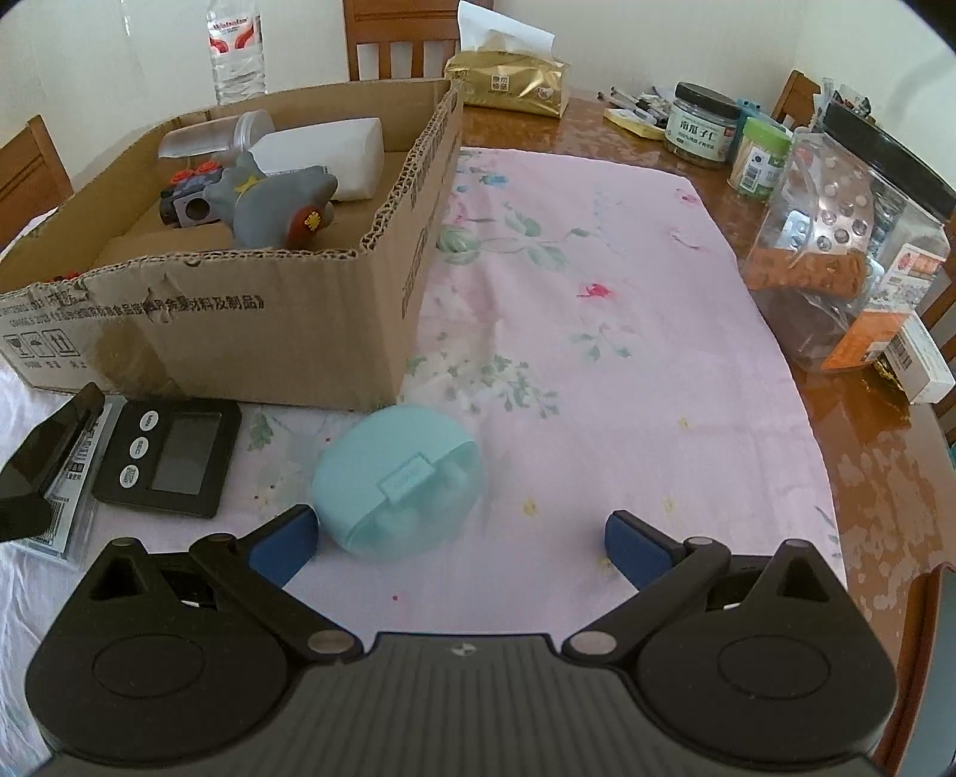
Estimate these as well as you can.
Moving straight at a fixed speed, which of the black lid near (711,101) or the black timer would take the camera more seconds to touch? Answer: the black lid
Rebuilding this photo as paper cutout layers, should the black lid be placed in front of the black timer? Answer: no
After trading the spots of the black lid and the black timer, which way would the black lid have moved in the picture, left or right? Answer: left
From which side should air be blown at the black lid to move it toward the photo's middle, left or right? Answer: right
